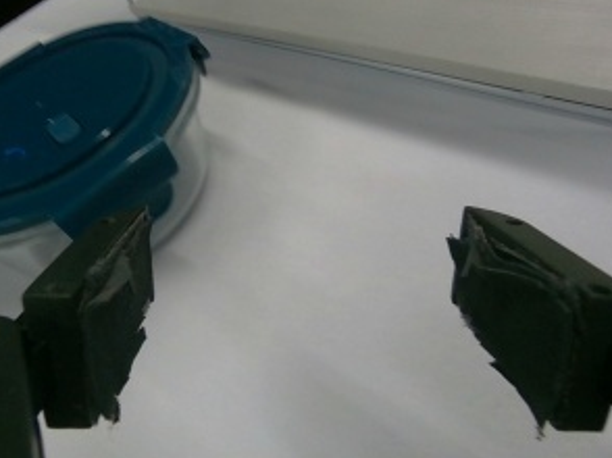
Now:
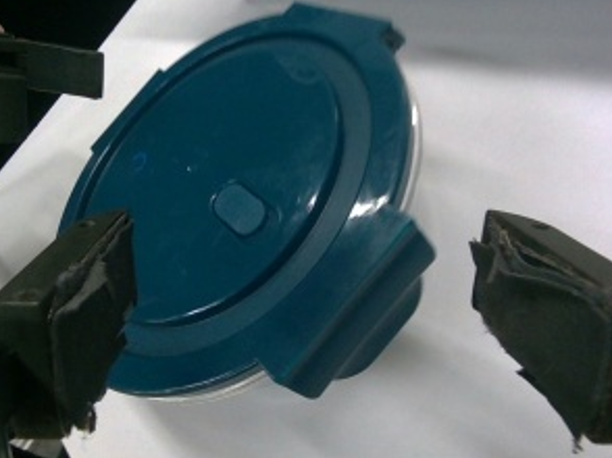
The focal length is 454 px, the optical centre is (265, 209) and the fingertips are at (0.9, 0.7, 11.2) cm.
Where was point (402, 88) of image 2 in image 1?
[190, 77]
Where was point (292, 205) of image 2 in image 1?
[98, 128]
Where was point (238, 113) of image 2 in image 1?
[83, 74]
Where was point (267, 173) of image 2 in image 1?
[89, 110]
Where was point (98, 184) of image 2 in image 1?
out of view
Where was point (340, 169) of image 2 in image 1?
[137, 113]
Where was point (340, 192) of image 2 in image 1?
[131, 125]
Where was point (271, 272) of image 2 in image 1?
[71, 162]
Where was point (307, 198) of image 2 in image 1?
[109, 126]
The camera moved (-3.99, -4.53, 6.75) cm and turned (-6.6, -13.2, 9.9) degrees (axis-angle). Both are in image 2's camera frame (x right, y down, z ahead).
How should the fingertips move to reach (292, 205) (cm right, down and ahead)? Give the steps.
Same point in image 1: (98, 128)
Lens distortion: small
Corrected for the turn = (98, 128) rotated by (6.6, 13.2, -9.9) degrees = (191, 100)
Shift in y = 100 − 205 = -105 px
Pixels from centre = 100 − 209 = -109 px
Depth = (focal length × move down − pixels from centre × move ahead) ÷ shift = (454 × (-4.53) − (-109) × 6.75) ÷ (-105) = (-2056.62 − (-735.75)) ÷ (-105) = -1320.87 ÷ (-105) = 12.6 cm
Right of the camera = (x − centre x) × depth ÷ focal length = (292 − 265) × 12.6 ÷ 454 = 0.7 cm
Down from the camera = (y − centre y) × depth ÷ focal length = (205 − 209) × 12.6 ÷ 454 = -0.1 cm
Offset = (right, down, depth) − fingertips = (0.7, -0.1, 12.6) − (0.9, 0.7, 11.2) = (-0.2, -0.8, 1.4) cm
If I closed now, would that point be between the fingertips? no
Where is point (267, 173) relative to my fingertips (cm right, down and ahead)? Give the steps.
Same point in image 1: (89, 110)
Lens distortion: small
Corrected for the turn = (89, 110) rotated by (6.6, 13.2, -9.9) degrees = (180, 84)
Shift in y = 84 − 173 = -89 px
Pixels from centre = 84 − 209 = -125 px
Depth = (focal length × move down − pixels from centre × move ahead) ÷ shift = (454 × (-4.53) − (-125) × 6.75) ÷ (-89) = (-2056.62 − (-843.75)) ÷ (-89) = -1212.87 ÷ (-89) = 13.6 cm
Right of the camera = (x − centre x) × depth ÷ focal length = (267 − 265) × 13.6 ÷ 454 = 0.1 cm
Down from the camera = (y − centre y) × depth ÷ focal length = (173 − 209) × 13.6 ÷ 454 = -1.1 cm
Offset = (right, down, depth) − fingertips = (0.1, -1.1, 13.6) − (0.9, 0.7, 11.2) = (-0.8, -1.8, 2.4) cm
If I closed now, would that point be between the fingertips? no
